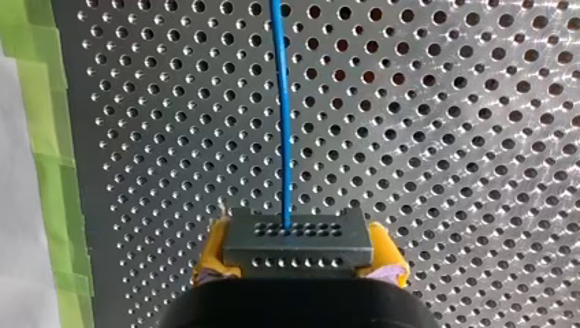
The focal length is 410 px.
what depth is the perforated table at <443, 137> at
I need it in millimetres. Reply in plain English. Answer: 300 millimeters.
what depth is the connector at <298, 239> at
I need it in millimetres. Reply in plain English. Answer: 113 millimeters.
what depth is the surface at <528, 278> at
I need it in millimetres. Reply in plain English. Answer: 330 millimeters.
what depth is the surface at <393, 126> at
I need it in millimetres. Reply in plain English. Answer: 297 millimeters.
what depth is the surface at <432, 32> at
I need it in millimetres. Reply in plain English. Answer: 268 millimeters.
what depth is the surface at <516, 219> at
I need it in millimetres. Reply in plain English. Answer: 313 millimeters.
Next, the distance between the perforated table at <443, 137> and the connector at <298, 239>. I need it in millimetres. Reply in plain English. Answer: They're about 221 millimeters apart.
